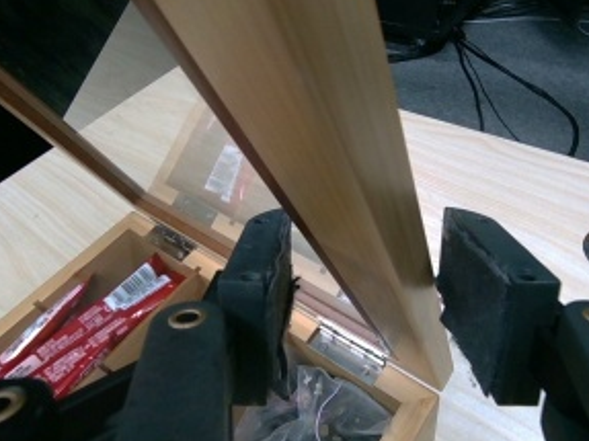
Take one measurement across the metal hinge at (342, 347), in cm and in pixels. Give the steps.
Physical size ~ 3.6 cm
Edges: (317, 332), (380, 371)
Size in the image = sqrt((380 - 317)**2 + (371 - 332)**2) = 74 px
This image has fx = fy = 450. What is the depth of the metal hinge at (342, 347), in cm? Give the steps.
Depth = focal length * physical size / size in the image = 450 * 3.6 / 74 = 21.9 cm
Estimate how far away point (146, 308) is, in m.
0.26
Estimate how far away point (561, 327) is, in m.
0.07
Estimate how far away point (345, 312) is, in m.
0.22
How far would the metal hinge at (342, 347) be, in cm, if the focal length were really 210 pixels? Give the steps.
Depth = focal length * physical size / size in the image = 210 * 3.6 / 74 = 10.2 cm
